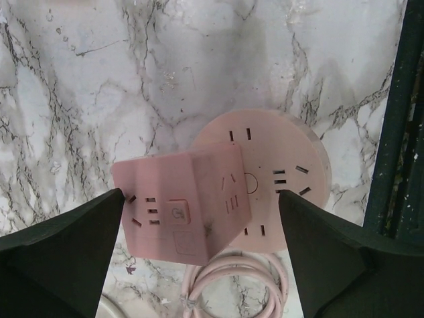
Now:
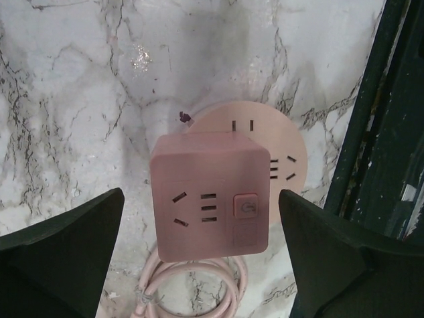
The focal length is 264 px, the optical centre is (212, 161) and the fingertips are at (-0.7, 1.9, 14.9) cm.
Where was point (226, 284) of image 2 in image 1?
[268, 288]
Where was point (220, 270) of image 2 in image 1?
[259, 273]
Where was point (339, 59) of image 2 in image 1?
[364, 52]
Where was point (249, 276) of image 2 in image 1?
[290, 279]
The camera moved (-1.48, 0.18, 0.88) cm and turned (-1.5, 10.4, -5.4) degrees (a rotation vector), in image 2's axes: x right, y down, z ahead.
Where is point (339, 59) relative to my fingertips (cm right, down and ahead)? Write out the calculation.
In image 1: (364, 52)
Lens distortion: small
With the camera's turn undone = (364, 52) rotated by (1.5, -10.4, 5.4) degrees = (316, 65)
Parallax in x = 316 - 339 = -23 px
Pixels from centre = 316 - 212 = 104 px
Depth = (focal length * move right - pixels from centre * move ahead) / parallax = (264 * (-1.48) - 104 * 0.88) / (-23) = (-390.72 - 91.52) / (-23) = -482.24 / (-23) = 21.0 cm
Right of the camera ≈ 10.3 cm
Down from the camera ≈ -8.2 cm
Offset = (right, down, depth) - fingertips = (10.3, -8.2, 21.0) - (-0.7, 1.9, 14.9) = (11.0, -10.1, 6.1) cm
Between the fingers? no
